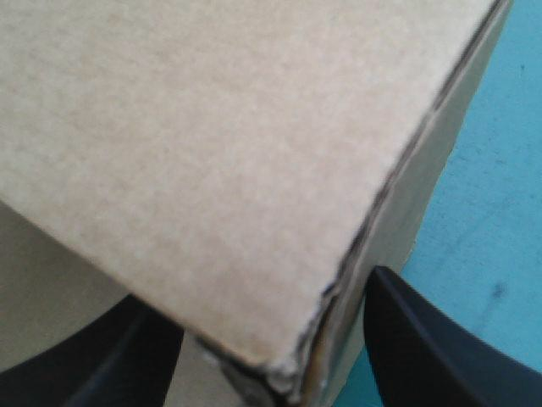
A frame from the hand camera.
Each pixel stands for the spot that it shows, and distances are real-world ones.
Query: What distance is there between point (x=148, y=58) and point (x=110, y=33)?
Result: ~1.4 centimeters
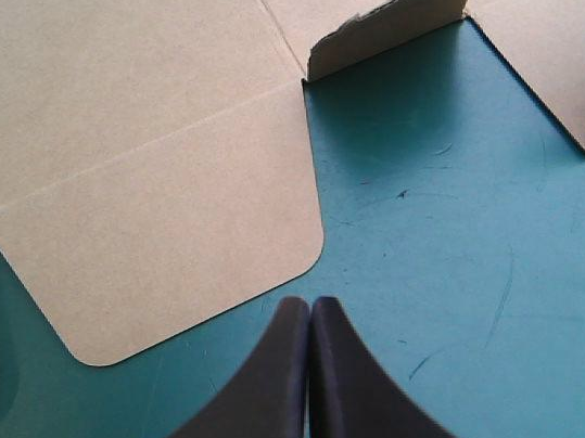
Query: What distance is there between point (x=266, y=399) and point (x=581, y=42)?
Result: ~27.5 centimeters
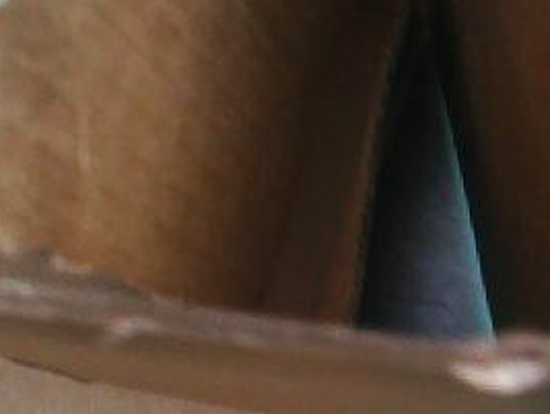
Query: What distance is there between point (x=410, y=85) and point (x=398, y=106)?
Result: ~0.6 centimeters
